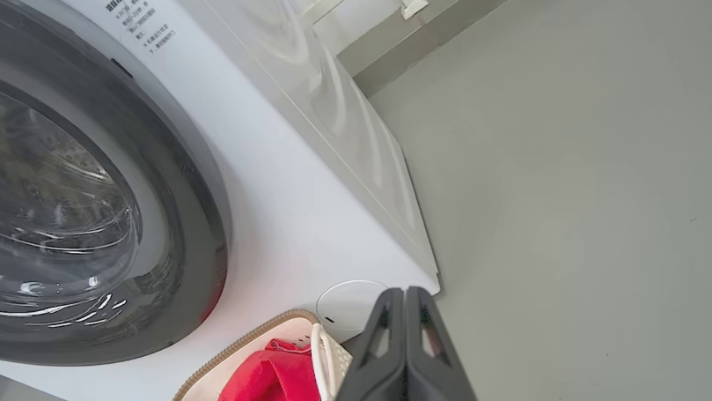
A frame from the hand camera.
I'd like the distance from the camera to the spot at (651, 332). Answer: 42.2 centimetres
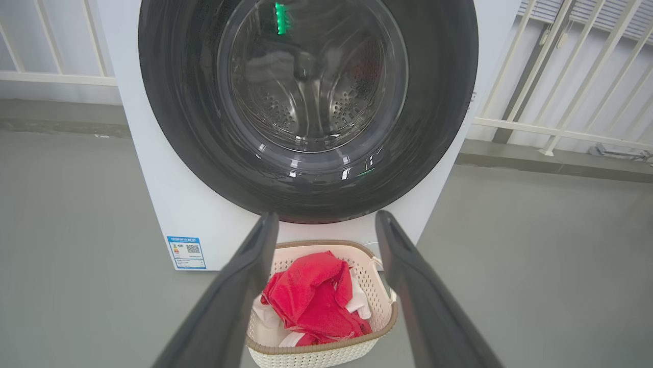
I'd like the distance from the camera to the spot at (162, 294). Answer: 53.0 centimetres
